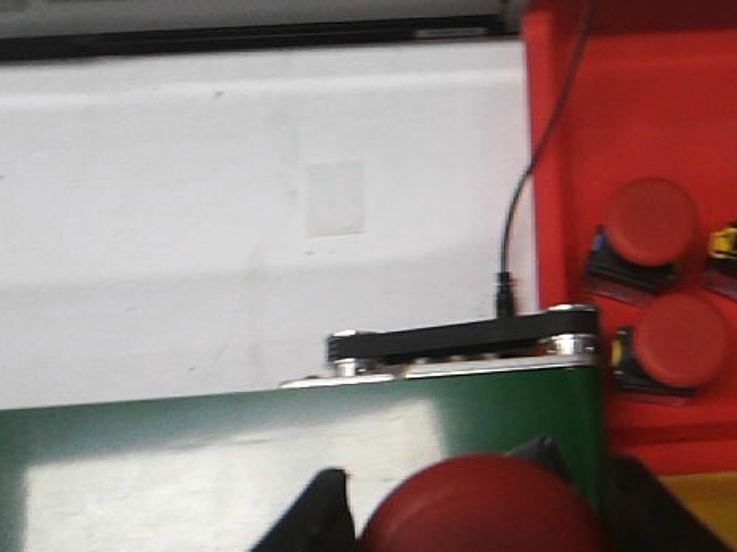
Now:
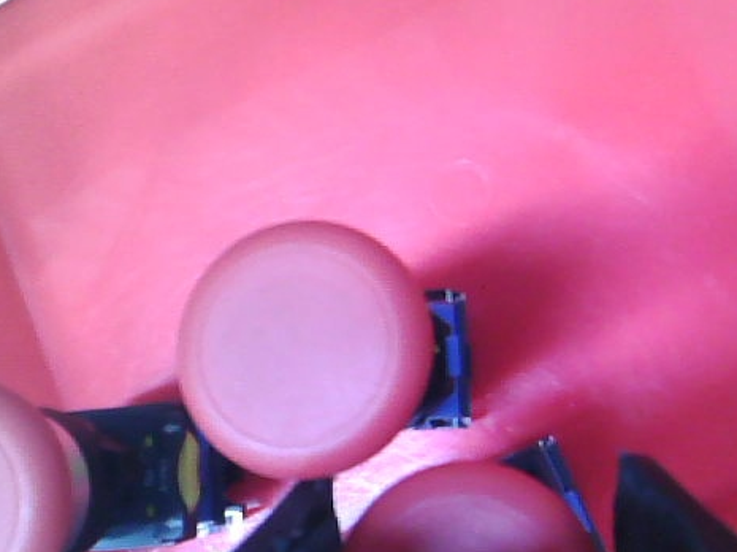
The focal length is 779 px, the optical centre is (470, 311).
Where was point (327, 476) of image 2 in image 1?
on the gripper
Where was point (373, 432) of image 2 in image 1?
out of view
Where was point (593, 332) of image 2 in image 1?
out of view
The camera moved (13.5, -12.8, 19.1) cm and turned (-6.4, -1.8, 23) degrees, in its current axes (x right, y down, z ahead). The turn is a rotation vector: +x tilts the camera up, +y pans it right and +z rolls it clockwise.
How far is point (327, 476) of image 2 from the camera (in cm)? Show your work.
Match in image 1: it moves with the camera, so can't triangulate
Depth by eye ~ 11.0 cm
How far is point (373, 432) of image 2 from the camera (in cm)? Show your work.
Match in image 1: out of view, so can't triangulate
Depth by eye ~ 11.0 cm
